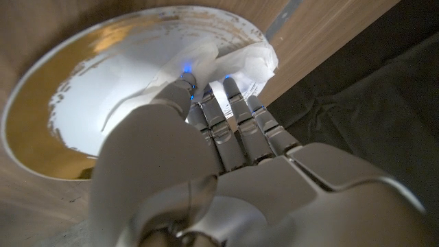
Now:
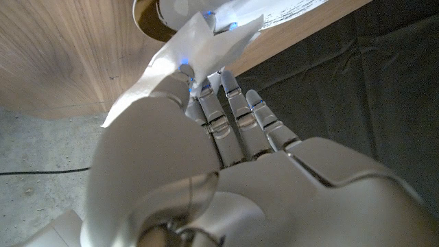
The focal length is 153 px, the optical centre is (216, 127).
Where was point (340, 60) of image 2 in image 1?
[309, 118]
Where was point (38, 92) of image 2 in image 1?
out of view
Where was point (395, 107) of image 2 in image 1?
[382, 154]
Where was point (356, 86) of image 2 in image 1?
[334, 139]
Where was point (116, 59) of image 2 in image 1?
[71, 188]
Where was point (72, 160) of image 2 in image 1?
out of view
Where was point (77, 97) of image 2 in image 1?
[32, 230]
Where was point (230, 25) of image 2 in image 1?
hidden
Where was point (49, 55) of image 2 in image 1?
out of view
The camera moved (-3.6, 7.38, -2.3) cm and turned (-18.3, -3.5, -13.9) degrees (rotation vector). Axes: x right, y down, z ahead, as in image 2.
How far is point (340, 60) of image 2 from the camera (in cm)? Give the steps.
In image 1: (309, 118)
Lens distortion: small, but non-square pixels can throw off triangulation
Estimated depth ~ 37.7 cm
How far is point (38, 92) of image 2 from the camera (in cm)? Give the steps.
In image 1: out of view, so can't triangulate
Estimated depth ~ 38.1 cm
